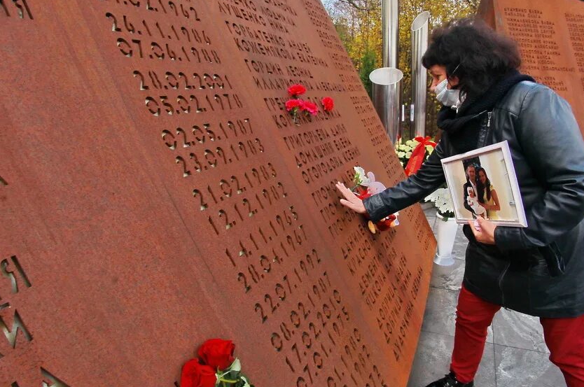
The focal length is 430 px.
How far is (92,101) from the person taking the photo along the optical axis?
42.4 inches

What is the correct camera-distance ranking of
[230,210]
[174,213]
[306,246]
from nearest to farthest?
1. [174,213]
2. [230,210]
3. [306,246]

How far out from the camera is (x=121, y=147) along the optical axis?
111cm

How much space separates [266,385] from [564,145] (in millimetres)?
1274

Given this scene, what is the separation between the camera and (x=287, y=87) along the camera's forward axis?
85.9 inches

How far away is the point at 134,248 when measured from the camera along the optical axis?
3.40 feet

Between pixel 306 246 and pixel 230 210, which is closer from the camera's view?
pixel 230 210

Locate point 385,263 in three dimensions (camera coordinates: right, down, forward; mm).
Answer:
(524, 390, 2341)

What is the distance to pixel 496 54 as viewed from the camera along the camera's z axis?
161cm

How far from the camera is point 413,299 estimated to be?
8.22 feet

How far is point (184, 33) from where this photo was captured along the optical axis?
1.54 m

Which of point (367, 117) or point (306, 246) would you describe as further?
point (367, 117)

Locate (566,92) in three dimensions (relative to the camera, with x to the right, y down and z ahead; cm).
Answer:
(499, -185, 738)

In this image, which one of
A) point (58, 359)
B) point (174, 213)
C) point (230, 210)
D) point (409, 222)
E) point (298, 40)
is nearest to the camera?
point (58, 359)

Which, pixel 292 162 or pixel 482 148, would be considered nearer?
pixel 482 148

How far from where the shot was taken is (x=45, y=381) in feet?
2.65

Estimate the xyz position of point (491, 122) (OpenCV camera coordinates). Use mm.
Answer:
(799, -285, 1644)

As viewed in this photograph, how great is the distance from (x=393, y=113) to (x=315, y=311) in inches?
232

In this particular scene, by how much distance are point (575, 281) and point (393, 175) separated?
1825mm

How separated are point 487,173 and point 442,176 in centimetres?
52

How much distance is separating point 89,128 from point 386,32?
22.1ft

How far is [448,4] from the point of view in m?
17.4

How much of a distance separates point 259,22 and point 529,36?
7.01m
